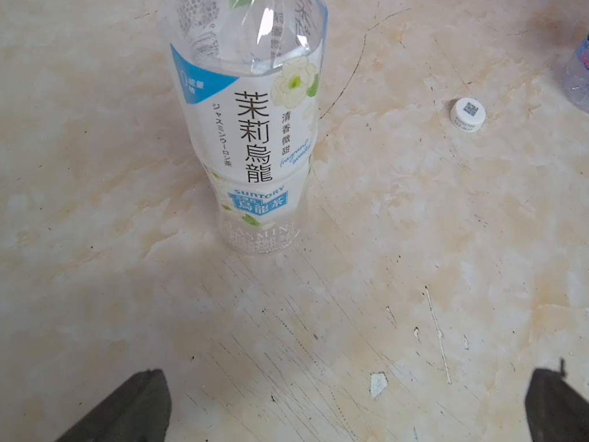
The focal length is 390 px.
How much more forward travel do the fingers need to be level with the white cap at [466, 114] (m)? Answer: 0.271
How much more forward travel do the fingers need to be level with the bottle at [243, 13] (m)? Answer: 0.072
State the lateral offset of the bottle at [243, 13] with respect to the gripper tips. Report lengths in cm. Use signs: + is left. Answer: 3.1
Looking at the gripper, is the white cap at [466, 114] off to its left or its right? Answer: right
